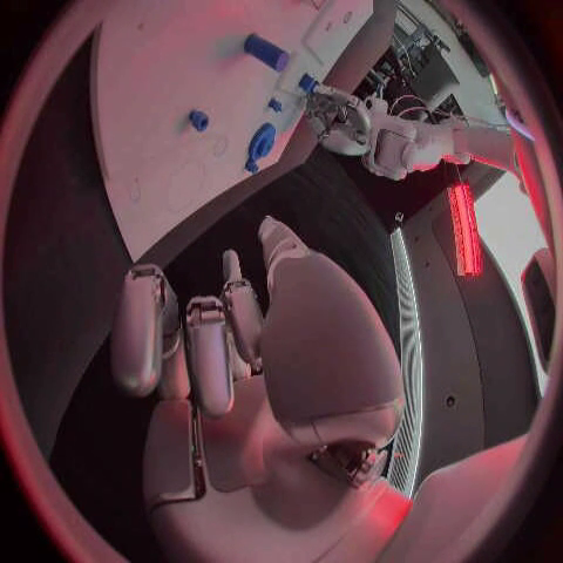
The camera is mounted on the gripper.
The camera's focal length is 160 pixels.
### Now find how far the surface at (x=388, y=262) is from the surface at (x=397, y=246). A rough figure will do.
0.4m

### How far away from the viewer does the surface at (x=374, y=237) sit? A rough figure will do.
1.8m

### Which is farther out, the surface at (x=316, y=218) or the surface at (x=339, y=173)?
the surface at (x=339, y=173)

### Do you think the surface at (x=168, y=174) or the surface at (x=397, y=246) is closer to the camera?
the surface at (x=168, y=174)

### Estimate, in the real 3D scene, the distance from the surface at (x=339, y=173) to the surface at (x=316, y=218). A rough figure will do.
1.2m

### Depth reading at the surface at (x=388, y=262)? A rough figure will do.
1.9m

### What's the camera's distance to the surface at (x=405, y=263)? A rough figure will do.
1.8m

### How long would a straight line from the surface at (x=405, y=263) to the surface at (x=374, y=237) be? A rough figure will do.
0.6m

